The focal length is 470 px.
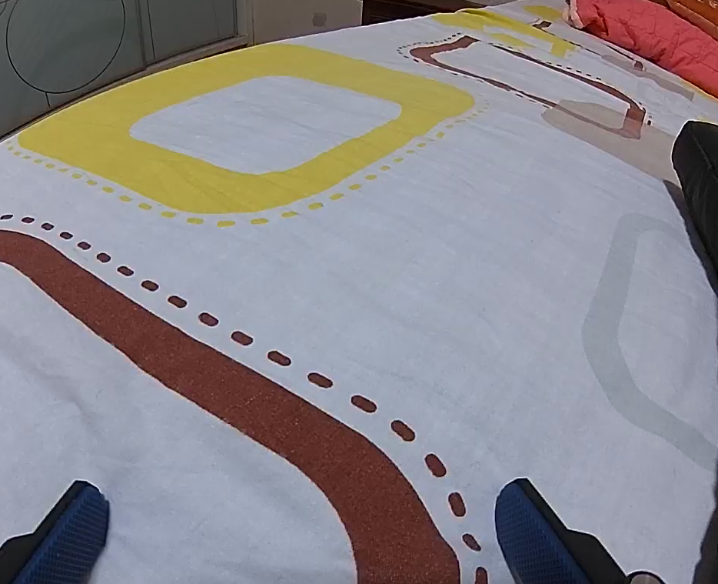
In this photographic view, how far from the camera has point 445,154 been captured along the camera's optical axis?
0.783ft

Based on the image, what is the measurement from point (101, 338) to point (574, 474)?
144 millimetres

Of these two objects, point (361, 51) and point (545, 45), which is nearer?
point (361, 51)

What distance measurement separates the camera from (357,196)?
197mm

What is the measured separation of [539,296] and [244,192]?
4.84 inches

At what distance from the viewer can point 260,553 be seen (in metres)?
0.093

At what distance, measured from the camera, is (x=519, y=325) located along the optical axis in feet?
0.502

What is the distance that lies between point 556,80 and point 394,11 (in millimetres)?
1138

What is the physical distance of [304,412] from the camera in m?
0.120

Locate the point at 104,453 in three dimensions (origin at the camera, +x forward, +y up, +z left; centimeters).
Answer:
(10.4, -4.0, 6.5)

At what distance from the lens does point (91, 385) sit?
4.61 inches

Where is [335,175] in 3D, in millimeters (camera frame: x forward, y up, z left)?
(208, 52, 10)

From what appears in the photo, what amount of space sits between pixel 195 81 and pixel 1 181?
15.6cm

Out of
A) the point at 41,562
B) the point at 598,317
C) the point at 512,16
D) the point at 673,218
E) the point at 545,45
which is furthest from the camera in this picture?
the point at 512,16

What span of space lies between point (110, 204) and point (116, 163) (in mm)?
39

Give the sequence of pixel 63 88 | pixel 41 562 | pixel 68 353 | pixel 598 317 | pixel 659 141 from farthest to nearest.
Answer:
pixel 63 88
pixel 659 141
pixel 598 317
pixel 68 353
pixel 41 562

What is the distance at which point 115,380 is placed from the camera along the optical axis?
0.392 ft

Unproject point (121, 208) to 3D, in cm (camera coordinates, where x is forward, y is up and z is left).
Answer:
(17.8, 3.7, 9.7)

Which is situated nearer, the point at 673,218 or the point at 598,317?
the point at 598,317

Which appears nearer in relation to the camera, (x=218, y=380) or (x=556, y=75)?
(x=218, y=380)

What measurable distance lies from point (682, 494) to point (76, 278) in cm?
21.2

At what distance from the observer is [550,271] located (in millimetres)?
177

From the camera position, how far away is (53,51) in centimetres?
124.1
